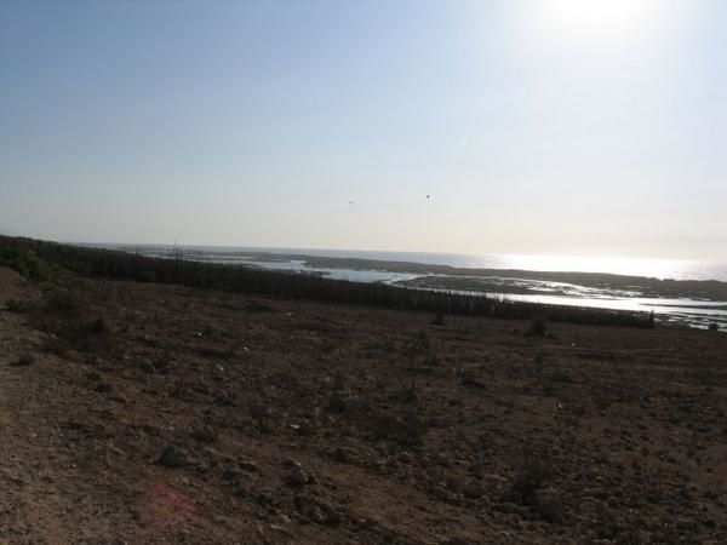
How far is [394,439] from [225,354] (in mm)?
5457

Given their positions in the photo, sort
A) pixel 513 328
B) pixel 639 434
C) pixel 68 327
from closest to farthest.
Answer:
pixel 639 434
pixel 68 327
pixel 513 328

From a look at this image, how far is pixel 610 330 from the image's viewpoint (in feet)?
107

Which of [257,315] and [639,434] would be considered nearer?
[639,434]

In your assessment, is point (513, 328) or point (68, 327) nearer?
point (68, 327)

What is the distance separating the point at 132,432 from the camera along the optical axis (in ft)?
20.1

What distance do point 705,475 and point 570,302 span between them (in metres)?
52.2

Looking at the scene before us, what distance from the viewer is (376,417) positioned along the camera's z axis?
873 centimetres

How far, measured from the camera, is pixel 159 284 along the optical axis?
1337 inches

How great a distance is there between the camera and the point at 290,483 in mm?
5625

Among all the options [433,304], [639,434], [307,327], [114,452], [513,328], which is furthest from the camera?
[433,304]

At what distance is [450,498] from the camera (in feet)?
19.4

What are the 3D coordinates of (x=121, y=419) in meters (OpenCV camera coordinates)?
(-2.55, 1.55, 6.52)

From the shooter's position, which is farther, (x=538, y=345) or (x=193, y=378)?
(x=538, y=345)

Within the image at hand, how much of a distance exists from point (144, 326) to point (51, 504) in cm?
1032

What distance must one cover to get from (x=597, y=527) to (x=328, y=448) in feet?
9.62

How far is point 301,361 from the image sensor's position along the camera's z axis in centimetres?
1279

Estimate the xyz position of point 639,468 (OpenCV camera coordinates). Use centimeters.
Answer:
(332, 236, 744)

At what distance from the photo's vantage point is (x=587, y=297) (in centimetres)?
6462

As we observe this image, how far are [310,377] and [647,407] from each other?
6.22 metres

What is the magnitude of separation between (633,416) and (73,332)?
9.89 metres

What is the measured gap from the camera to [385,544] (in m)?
4.71

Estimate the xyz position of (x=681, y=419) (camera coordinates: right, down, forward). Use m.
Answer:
(5.38, 2.49, 10.45)
